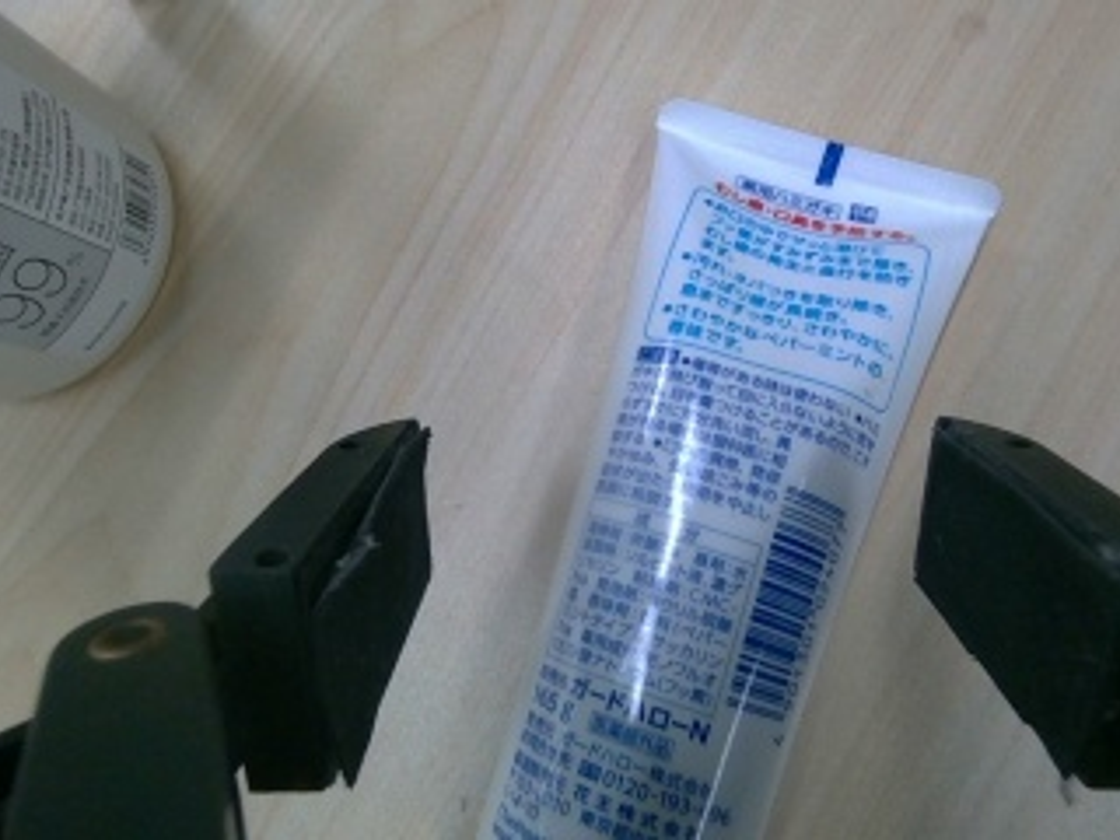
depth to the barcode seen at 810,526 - 10.9 centimeters
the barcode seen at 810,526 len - 3.1 centimeters
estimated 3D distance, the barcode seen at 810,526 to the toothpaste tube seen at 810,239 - 5.2 centimeters
